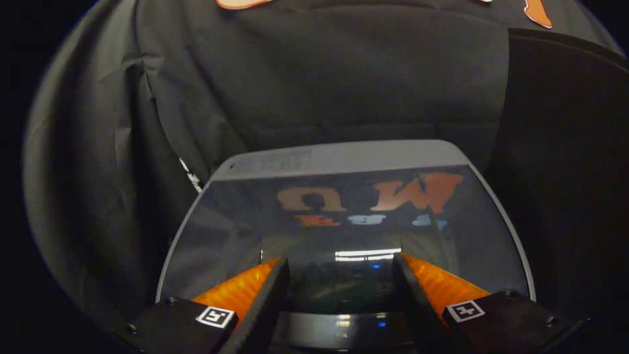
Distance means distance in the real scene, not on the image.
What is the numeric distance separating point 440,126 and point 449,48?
0.872 ft

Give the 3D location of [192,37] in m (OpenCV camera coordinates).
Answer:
(-0.402, -0.482, 0.445)

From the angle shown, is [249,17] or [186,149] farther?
[186,149]

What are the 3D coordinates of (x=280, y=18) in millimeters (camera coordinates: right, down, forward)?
(-108, -469, 411)

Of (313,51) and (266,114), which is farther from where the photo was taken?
(266,114)

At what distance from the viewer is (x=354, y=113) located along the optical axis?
0.561 m

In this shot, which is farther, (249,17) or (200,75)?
(200,75)

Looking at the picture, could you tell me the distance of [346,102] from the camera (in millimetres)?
546

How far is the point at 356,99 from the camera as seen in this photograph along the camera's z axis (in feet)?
1.748

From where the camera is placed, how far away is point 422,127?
541mm

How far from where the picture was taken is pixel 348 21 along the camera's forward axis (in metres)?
0.393

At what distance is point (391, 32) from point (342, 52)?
0.141 metres

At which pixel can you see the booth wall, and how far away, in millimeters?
(319,78), 515 millimeters

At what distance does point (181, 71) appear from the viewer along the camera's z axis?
19.68 inches

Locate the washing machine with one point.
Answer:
[343, 159]

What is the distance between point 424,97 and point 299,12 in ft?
1.408

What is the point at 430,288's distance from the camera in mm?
93

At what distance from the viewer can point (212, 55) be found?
1.645 feet

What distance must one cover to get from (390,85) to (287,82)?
0.277m
